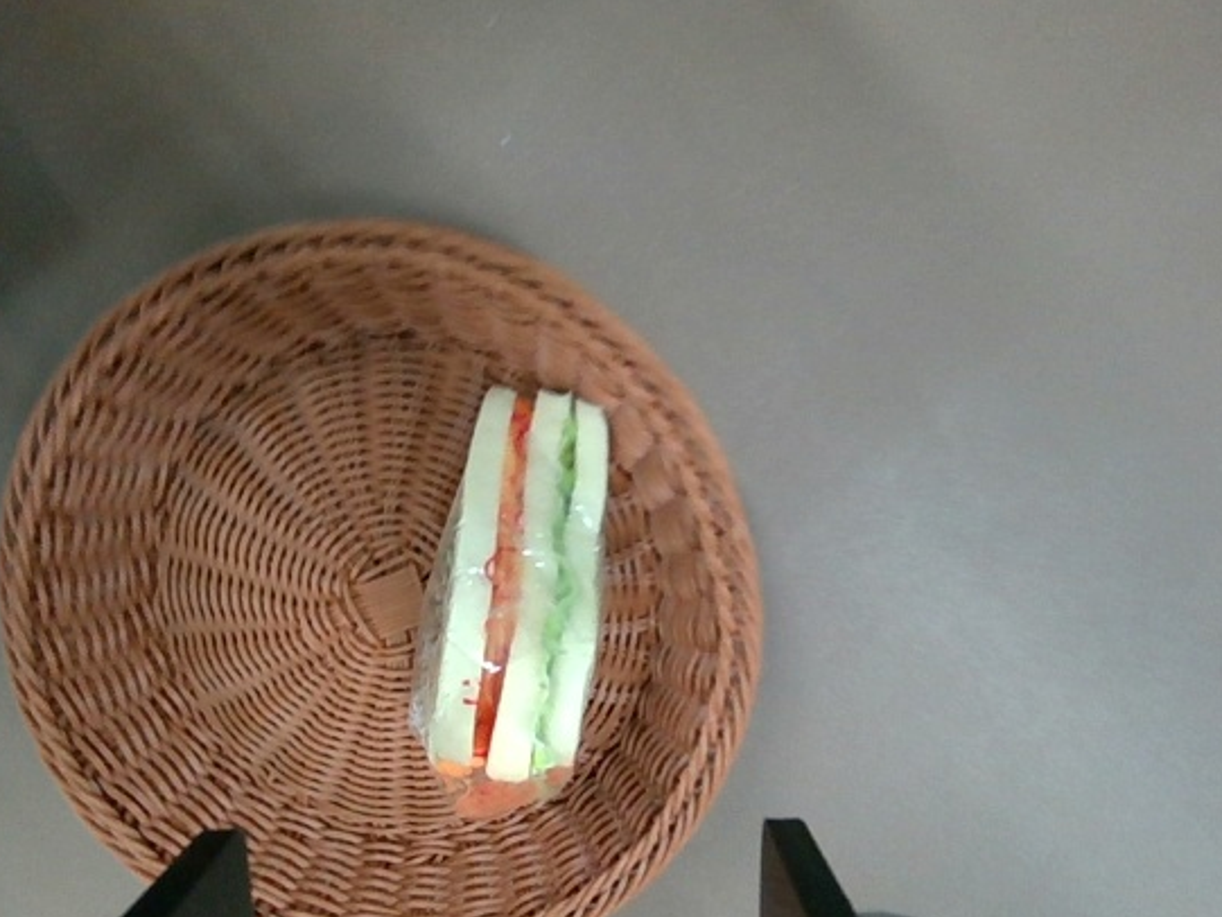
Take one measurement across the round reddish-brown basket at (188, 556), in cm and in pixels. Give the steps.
Actual size: about 28.7 cm
Edges: (53, 384), (706, 805)
Size in pixels = sqrt((706 - 53)^2 + (805 - 384)^2) = 777 px
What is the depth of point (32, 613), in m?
0.34
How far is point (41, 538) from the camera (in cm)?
33.6
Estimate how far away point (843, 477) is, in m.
0.36
